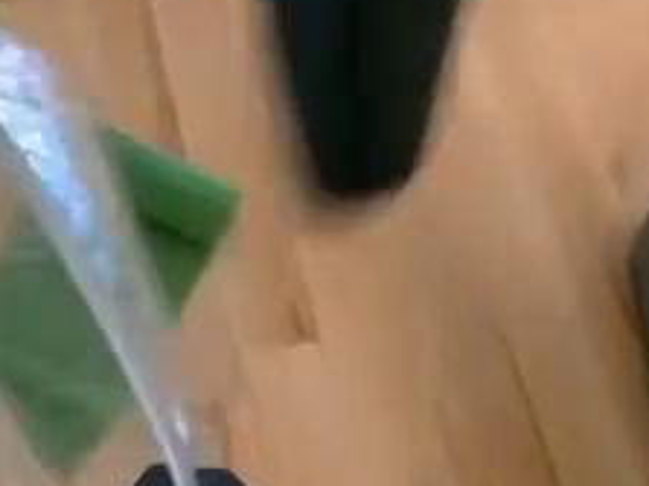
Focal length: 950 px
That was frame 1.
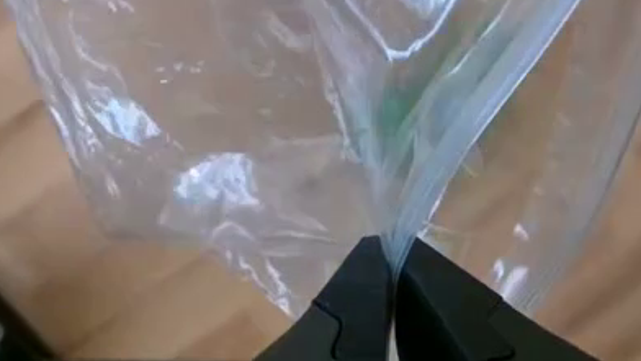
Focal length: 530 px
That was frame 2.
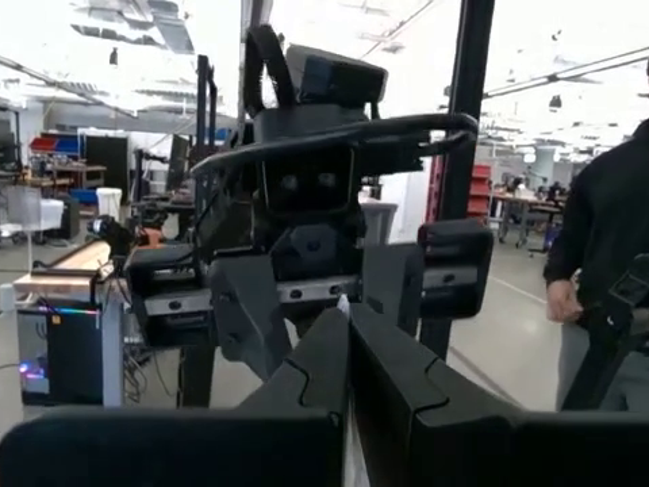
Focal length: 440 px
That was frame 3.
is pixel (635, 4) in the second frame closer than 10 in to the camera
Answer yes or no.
no
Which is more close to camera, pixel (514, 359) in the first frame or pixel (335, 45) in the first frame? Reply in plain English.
Comparing pixel (514, 359) in the first frame with pixel (335, 45) in the first frame, the nearer to the camera is pixel (335, 45) in the first frame.
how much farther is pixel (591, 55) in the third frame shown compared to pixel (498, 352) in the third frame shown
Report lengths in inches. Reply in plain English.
The distance from the camera to pixel (591, 55) in the third frame shown exceeds that to pixel (498, 352) in the third frame shown by 32.5 in.
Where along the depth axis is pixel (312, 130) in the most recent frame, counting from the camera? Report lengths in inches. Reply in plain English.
Pixel (312, 130) in the most recent frame appears at a camera distance of 8.0 in.
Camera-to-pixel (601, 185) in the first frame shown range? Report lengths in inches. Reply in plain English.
Pixel (601, 185) in the first frame shown appears at a camera distance of 21.3 in.
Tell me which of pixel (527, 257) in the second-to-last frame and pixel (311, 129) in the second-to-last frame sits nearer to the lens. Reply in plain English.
In the comparison between pixel (527, 257) in the second-to-last frame and pixel (311, 129) in the second-to-last frame, the closer to the camera is pixel (311, 129) in the second-to-last frame.
